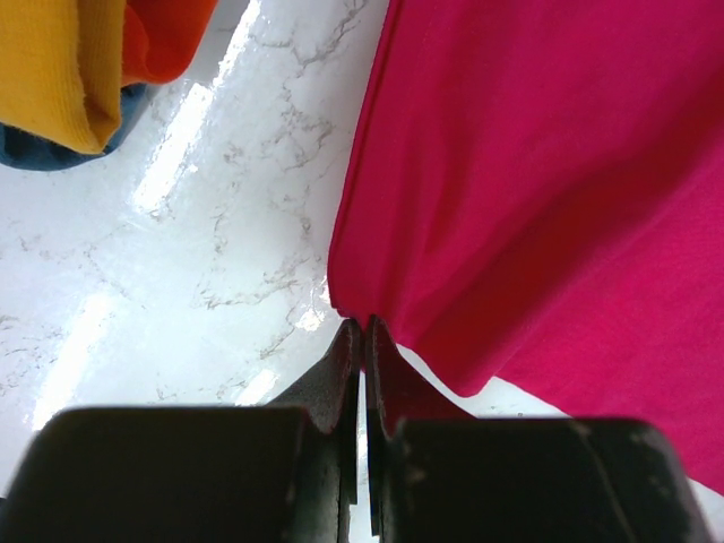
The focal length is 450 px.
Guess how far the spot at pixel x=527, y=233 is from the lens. Roughly 0.169 m
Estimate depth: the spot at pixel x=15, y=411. Roughly 0.185 m
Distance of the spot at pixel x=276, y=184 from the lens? Roughly 0.150 m
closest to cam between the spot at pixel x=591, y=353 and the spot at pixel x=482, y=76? The spot at pixel x=482, y=76
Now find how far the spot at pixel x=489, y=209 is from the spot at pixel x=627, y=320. Roughly 0.091 m
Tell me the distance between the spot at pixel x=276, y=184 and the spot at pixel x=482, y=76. Roughly 0.075 m
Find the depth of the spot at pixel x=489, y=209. Roughly 0.164 m
